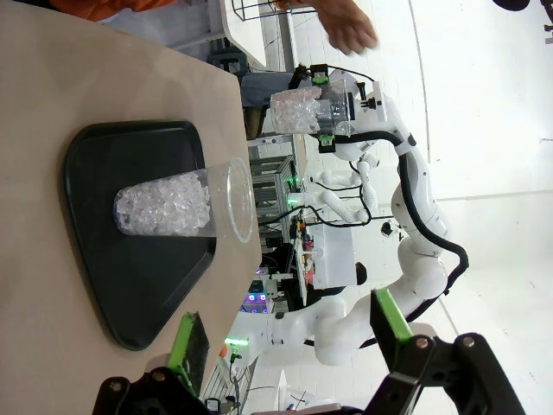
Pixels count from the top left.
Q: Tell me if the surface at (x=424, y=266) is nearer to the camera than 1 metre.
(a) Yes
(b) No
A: (a)
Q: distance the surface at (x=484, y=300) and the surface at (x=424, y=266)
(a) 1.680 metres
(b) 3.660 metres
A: (b)
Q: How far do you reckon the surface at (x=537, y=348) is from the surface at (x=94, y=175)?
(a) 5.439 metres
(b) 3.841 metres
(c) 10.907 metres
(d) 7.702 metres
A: (b)
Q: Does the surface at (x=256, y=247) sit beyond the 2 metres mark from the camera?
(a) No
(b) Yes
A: (a)
